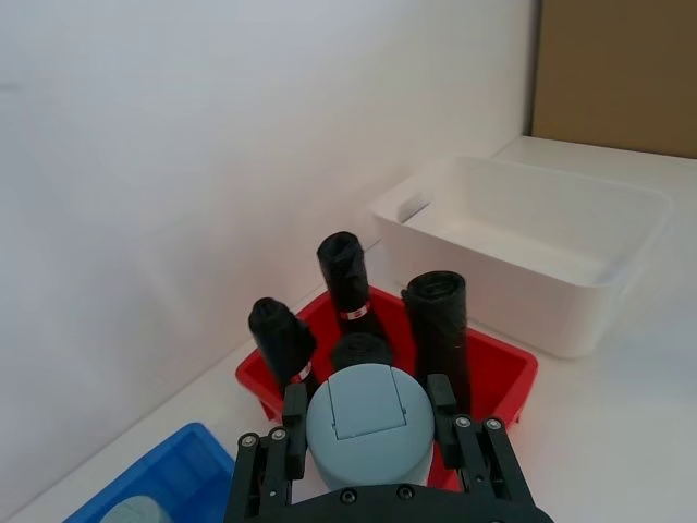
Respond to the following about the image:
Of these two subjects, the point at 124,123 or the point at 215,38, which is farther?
the point at 215,38

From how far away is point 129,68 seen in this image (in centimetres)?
37.1

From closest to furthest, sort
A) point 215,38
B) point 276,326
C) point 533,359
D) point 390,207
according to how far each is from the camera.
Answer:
1. point 276,326
2. point 533,359
3. point 215,38
4. point 390,207

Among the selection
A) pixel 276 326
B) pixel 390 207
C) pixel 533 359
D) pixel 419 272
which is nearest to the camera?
pixel 276 326

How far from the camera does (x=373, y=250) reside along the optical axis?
0.688m

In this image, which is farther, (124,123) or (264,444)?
(124,123)

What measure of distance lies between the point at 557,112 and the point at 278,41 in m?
0.650

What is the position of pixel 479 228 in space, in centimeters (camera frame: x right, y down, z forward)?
(19.8, -4.2, 66.0)

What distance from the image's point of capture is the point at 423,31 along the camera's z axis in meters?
0.624

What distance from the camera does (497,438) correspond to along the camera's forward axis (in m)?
0.152

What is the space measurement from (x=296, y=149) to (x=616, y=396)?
1.428ft

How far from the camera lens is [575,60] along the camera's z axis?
806 millimetres

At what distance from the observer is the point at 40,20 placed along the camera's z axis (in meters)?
0.321

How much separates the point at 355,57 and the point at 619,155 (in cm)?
56.2

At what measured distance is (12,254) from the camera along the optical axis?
351 millimetres

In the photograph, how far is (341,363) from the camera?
292mm

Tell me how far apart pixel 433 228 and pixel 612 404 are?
13.29 inches

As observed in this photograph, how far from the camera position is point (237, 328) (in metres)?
0.547

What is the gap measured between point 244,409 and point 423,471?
35.7 cm

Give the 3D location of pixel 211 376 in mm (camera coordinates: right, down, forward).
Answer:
(-170, 148, 524)

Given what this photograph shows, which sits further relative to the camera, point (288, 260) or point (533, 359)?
point (288, 260)

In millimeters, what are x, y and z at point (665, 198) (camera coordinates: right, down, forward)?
(345, -62, 464)

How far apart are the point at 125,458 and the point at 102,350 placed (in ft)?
0.398
